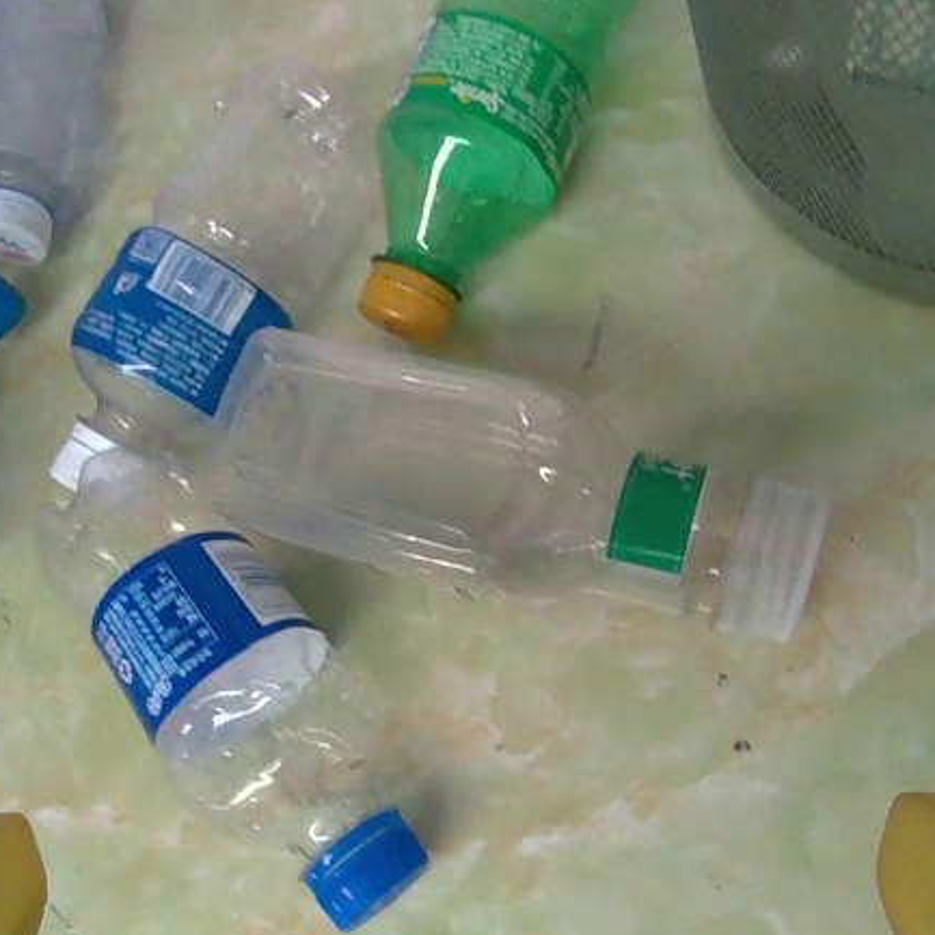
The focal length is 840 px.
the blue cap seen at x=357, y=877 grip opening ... 0.8 in
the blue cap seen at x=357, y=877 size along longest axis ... 1.1 in
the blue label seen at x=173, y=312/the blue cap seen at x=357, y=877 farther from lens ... the blue label
